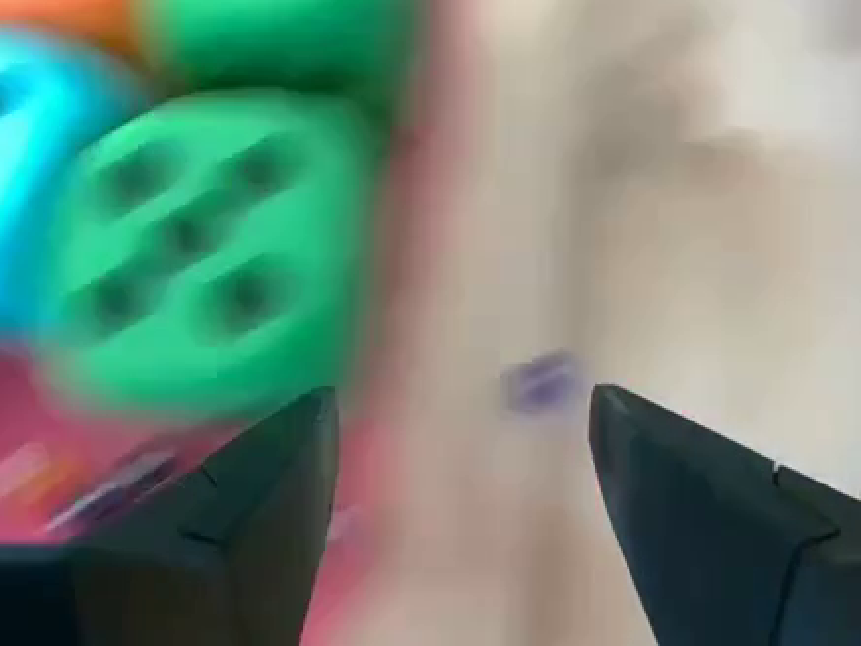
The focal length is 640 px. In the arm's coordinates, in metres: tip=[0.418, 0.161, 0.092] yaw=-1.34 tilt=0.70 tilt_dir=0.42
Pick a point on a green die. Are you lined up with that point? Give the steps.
Green die: pixel (211, 233)
Where the gripper would land if it went straight down: (494, 460)
Error right in the picture ≈ -0.063 m
Error up in the picture ≈ 0.048 m
Picture right, in the arm's axes = (cos(yaw), sin(yaw)) = (cos(-1.34), sin(-1.34)) = (0.229, -0.973)
Picture up, in the arm's axes = (-sin(yaw), cos(yaw)) = (0.973, 0.229)
Move = error right × picture right + error up × picture up = -0.063 × (0.229, -0.973) + 0.048 × (0.973, 0.229) = (0.032, 0.072) m
Target = tip + move = (0.418, 0.161) + (0.032, 0.072) = (0.450, 0.233) m
Length of the move = √(0.032² + 0.072²) = 0.079 m
Lined up (within 0.02 m)? 0.079 ≥ 0.02, so no
